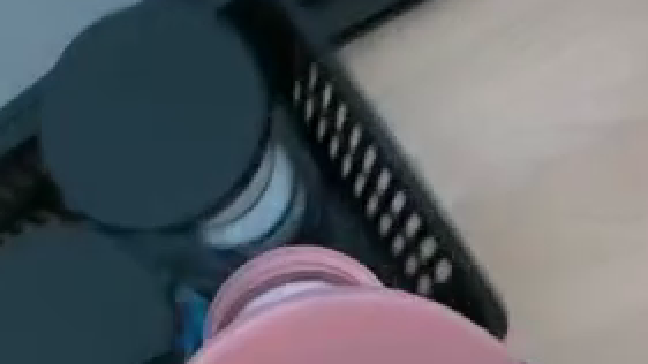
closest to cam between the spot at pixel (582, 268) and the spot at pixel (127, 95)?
The spot at pixel (127, 95).
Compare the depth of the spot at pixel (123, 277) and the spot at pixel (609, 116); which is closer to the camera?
The spot at pixel (123, 277).
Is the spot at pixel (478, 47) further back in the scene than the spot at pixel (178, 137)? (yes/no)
Yes.
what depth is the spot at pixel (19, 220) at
8.5 in.
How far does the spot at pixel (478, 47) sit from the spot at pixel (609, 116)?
1.8 in.
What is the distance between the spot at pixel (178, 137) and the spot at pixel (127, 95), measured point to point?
0.5 in.
